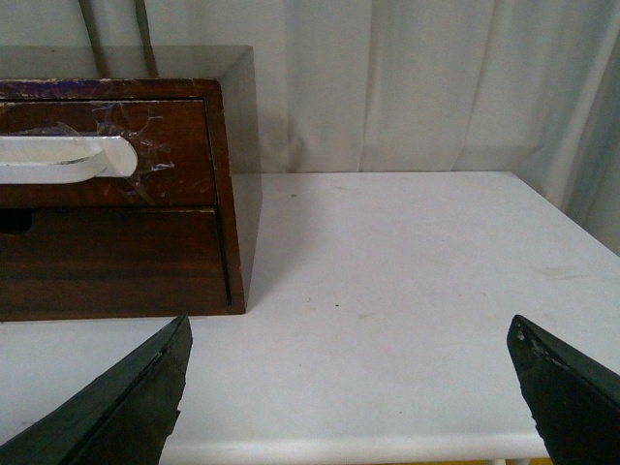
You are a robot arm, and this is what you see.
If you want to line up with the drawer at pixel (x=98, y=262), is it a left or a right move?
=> Should be left.
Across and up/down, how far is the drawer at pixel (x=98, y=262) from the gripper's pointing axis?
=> You'd move 7.3 inches left and 4.3 inches down.
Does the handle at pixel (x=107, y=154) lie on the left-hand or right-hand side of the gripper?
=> Looks like left.
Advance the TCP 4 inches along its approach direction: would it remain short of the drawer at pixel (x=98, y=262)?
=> Yes.
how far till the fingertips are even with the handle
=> The handle is 7.5 inches ahead.
